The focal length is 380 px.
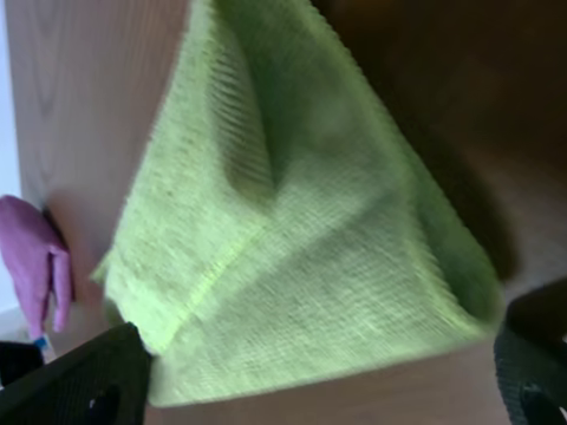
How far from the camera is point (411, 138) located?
0.315 ft

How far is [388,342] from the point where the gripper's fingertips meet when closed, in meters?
0.03

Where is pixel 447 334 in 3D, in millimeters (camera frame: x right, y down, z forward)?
(42, 31, 95)

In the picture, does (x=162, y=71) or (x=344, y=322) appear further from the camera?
(x=162, y=71)

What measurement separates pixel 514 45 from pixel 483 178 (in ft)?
0.09

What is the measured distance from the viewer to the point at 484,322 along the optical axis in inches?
3.54

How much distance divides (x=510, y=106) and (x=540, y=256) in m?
0.03

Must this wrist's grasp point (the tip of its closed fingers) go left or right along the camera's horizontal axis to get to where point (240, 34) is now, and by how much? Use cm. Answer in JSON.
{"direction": "left", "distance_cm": 2.0}

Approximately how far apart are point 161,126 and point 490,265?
5.64 inches

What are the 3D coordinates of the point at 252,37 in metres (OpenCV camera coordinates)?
(-0.009, -0.054, 0.118)

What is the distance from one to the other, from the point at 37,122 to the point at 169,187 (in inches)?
12.31

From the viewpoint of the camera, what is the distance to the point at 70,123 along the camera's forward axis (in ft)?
1.04

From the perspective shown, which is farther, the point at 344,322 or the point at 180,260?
the point at 180,260

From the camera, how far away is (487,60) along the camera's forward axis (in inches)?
3.06

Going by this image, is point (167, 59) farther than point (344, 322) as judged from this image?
Yes

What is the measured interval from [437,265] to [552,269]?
0.03 metres

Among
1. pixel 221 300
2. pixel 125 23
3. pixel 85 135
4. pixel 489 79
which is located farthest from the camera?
pixel 85 135

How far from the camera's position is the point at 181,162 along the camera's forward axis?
0.543 ft

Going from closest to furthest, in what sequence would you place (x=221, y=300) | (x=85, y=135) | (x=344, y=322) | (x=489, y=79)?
(x=489, y=79) → (x=344, y=322) → (x=221, y=300) → (x=85, y=135)

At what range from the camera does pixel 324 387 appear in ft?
0.50

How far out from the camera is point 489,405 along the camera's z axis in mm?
99

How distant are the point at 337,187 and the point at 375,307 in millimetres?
36

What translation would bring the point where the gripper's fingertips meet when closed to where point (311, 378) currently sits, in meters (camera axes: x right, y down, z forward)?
(0.003, 0.026, 0.045)

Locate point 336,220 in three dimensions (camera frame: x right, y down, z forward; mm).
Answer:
(15, 2, 111)

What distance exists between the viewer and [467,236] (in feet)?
0.29

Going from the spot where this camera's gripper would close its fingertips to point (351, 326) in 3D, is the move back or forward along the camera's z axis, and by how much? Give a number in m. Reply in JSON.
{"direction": "forward", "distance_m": 0.021}

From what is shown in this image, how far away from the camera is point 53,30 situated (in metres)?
0.29
